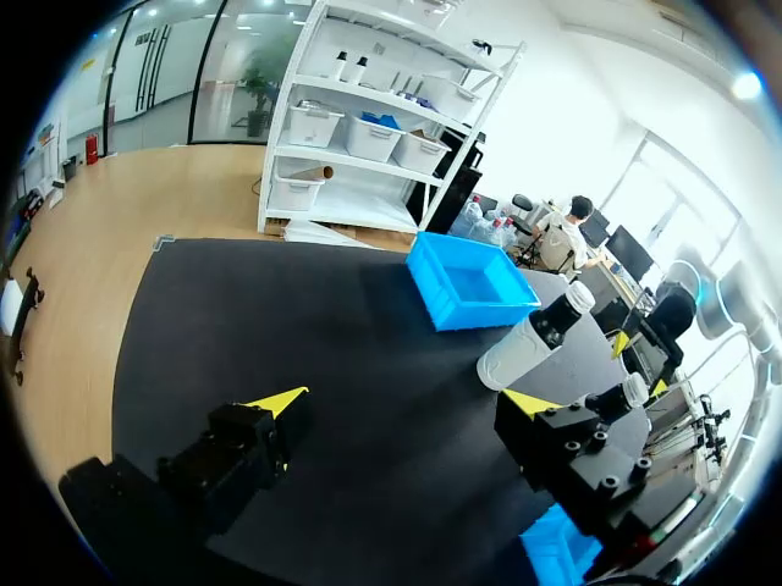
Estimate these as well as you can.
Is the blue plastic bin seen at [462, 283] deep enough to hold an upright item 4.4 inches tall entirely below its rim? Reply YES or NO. NO.
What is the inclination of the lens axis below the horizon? Roughly 42 deg.
